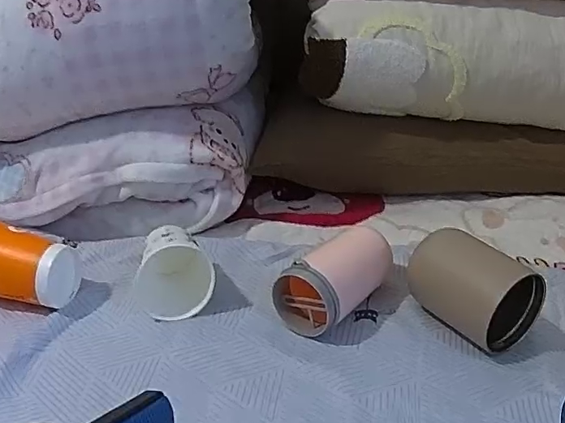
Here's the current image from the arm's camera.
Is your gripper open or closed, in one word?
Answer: Open
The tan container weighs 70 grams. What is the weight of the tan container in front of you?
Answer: 70 grams
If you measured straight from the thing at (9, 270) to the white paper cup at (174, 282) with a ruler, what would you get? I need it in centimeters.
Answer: 15.6 centimeters.
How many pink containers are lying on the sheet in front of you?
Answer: Just one
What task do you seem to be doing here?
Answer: You seem to be getting ready to pick up or set upright the cups and containers lying on the bed.
